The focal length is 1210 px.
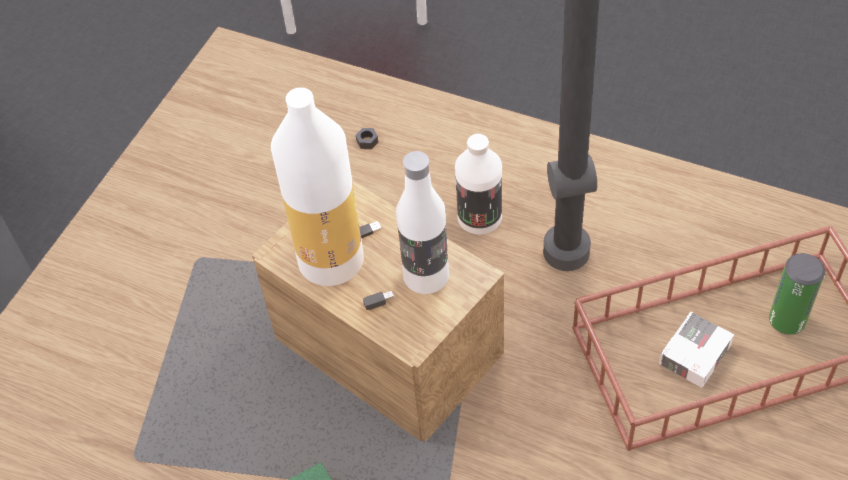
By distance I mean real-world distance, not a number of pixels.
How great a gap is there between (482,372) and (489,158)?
1.022ft

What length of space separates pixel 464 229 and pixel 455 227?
0.048 feet

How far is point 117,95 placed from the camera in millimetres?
3378

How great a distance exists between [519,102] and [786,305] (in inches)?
66.43

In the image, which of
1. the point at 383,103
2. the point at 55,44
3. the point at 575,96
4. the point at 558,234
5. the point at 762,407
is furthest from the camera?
the point at 55,44

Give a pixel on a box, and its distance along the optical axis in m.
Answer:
(696, 349), 1.694 m

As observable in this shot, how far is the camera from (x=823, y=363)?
161.6 centimetres

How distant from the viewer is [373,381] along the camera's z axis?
162.6 cm

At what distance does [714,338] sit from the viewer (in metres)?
1.70

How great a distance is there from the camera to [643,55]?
3.36 metres

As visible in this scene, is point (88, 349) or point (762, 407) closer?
point (762, 407)

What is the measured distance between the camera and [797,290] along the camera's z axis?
1.64 m

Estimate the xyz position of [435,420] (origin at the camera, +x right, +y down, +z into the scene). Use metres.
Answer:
(0.016, 0.246, 1.650)

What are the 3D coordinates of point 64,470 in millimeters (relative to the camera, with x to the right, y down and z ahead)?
(-495, 318, 1665)

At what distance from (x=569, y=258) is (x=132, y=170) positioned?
2.407ft

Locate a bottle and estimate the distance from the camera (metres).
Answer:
(317, 192), 1.426 metres

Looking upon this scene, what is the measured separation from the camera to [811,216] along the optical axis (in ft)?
6.09

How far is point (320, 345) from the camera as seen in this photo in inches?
65.66

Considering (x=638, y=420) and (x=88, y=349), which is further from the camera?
(x=88, y=349)
